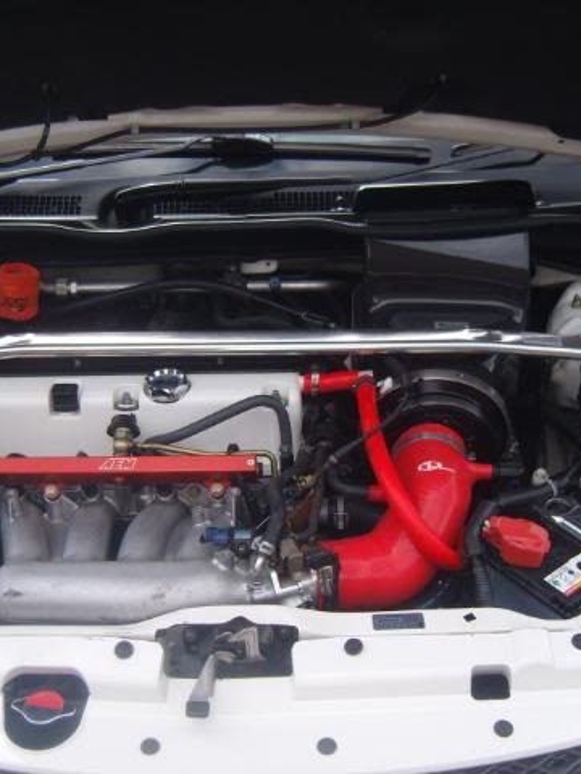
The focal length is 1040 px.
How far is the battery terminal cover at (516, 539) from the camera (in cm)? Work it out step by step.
Edges: (482, 536), (550, 536)
Real size ~ 8.0 cm
Size in the image = 550 - 482 = 68 px
Distance from the camera = focal length * real size / size in the image = 1040 * 8.0 / 68 = 122.4 cm
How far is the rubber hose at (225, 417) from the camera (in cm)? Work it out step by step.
Edges: (146, 439), (291, 466)
Real size ~ 18.4 cm
Size in the image = sqrt((291 - 146)**2 + (466 - 439)**2) = 147 px
Distance from the camera = focal length * real size / size in the image = 1040 * 18.4 / 147 = 130.2 cm
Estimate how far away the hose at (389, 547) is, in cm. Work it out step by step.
Edges: (462, 438), (340, 608)
Real size ~ 26.6 cm
Size in the image = sqrt((462 - 340)**2 + (608 - 438)**2) = 209 px
Distance from the camera = focal length * real size / size in the image = 1040 * 26.6 / 209 = 132.4 cm
